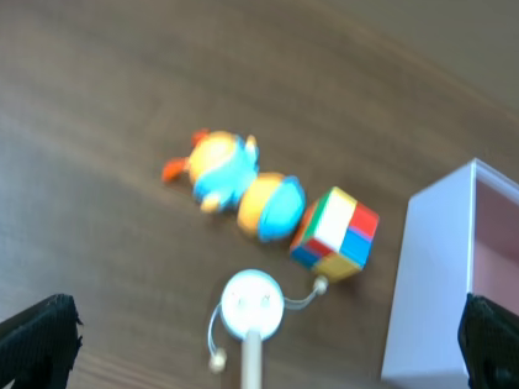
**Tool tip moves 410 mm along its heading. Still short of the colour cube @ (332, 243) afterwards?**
No

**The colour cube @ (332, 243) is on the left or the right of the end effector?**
right

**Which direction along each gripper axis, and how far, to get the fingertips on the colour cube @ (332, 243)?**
Right 48 mm, down 116 mm, forward 187 mm

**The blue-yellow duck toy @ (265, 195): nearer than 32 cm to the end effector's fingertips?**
Yes

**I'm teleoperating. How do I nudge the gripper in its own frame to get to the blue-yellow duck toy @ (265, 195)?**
Left 4 mm, down 84 mm, forward 207 mm

